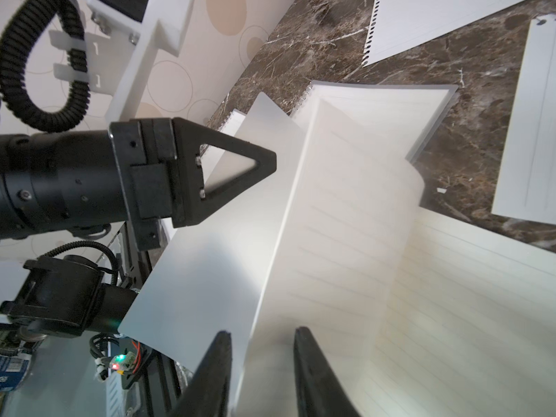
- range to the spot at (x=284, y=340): 103 mm
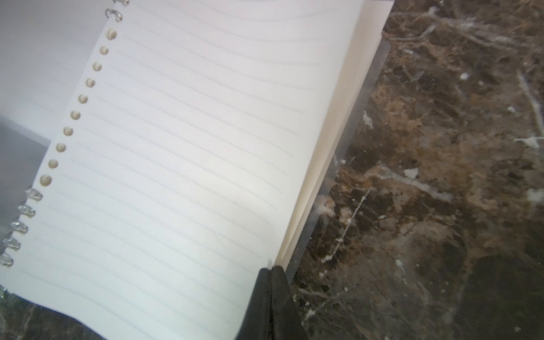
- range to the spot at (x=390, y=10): 110 mm
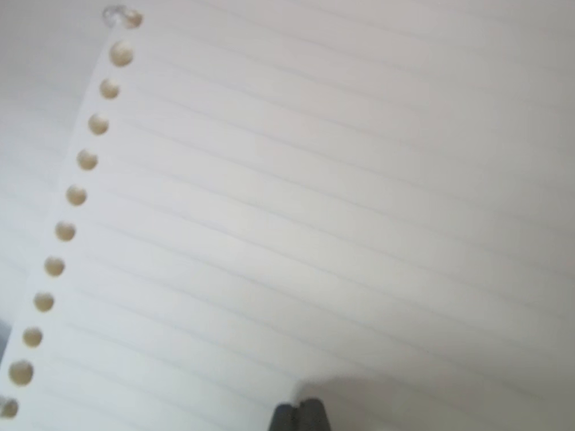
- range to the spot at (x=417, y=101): 101 mm
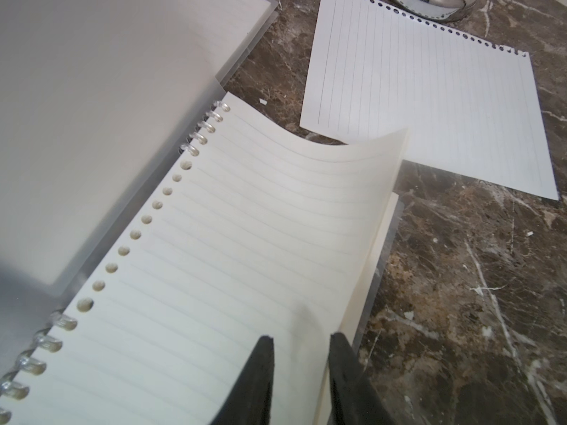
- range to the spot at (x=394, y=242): 170 mm
